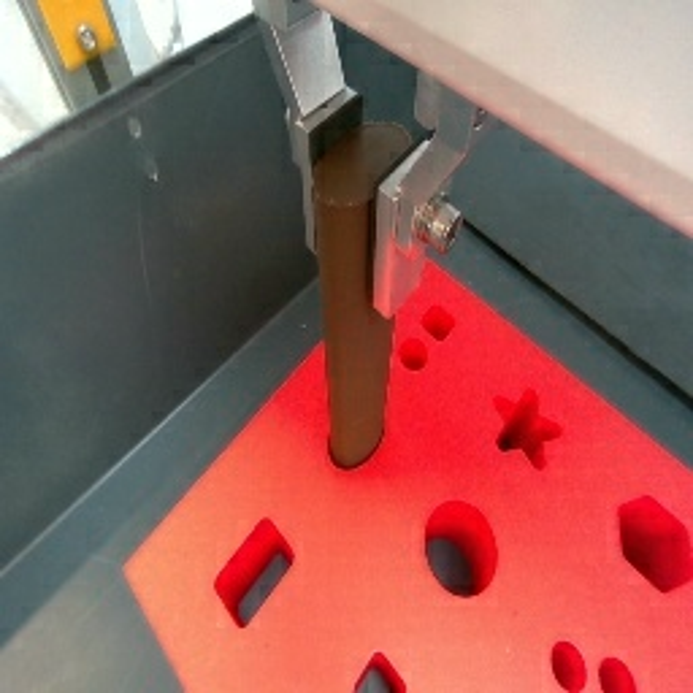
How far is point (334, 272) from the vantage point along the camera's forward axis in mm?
131

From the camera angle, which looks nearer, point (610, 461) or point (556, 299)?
point (610, 461)

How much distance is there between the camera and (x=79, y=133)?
21.3 centimetres

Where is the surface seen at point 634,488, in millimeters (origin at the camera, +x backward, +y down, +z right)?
(-215, 55, 152)

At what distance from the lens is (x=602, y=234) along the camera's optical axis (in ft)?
1.011

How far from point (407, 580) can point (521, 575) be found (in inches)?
2.12

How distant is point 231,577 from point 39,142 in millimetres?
188

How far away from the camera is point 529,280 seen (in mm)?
343

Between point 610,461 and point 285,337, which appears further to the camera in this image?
point 285,337

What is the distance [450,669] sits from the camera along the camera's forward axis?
0.182 metres

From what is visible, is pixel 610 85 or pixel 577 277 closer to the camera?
pixel 610 85

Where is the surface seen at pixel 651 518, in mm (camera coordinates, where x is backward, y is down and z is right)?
(-218, 67, 163)

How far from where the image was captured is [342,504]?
0.709 feet

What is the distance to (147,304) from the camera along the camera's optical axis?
0.864 feet

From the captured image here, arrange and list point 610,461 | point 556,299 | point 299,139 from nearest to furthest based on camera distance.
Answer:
point 299,139, point 610,461, point 556,299

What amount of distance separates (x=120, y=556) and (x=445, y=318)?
0.230m

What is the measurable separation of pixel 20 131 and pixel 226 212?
0.169 metres

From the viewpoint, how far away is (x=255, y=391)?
0.996ft

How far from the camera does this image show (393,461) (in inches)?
8.89

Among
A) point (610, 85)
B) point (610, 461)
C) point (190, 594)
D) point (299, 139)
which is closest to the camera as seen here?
point (610, 85)

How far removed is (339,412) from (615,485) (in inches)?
5.84

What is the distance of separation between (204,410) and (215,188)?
0.376ft

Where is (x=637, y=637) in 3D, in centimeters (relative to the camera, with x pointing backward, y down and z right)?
(-18.6, 9.7, 13.2)
